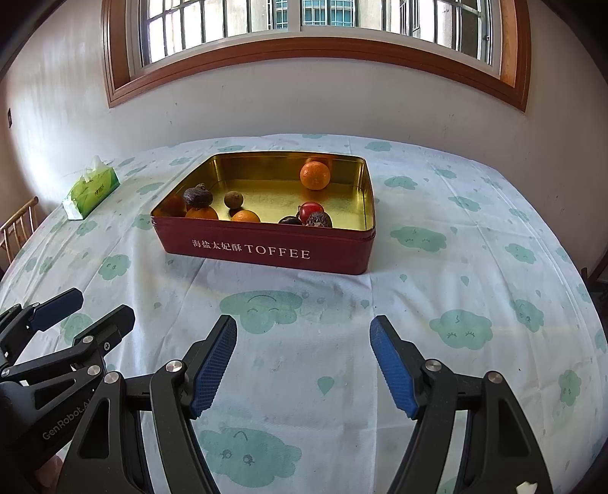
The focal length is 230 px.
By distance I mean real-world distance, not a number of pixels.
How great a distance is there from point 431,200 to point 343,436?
336 mm

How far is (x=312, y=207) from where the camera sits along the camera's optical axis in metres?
0.256

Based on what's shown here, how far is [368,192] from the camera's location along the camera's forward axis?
9.98 inches

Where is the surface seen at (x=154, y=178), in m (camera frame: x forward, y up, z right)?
(0.406, 0.169, -0.318)

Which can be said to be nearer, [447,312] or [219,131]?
[447,312]

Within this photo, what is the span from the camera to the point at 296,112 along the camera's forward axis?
23.28 inches

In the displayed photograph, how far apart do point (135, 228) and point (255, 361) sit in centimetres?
27.0

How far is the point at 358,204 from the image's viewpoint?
11.93 inches

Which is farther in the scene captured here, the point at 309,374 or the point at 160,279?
the point at 160,279

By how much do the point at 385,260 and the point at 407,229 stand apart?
0.068 meters

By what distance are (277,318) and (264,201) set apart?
181mm

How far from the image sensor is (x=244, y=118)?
24.29 inches

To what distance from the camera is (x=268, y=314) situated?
0.622 ft

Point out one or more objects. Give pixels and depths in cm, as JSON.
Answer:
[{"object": "tin", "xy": [266, 255], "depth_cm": 21.7}]

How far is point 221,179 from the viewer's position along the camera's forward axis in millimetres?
357

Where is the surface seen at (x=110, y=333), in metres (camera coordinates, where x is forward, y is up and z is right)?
(0.094, -0.043, -0.110)

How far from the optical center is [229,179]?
14.13 inches

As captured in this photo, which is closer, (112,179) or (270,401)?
(270,401)
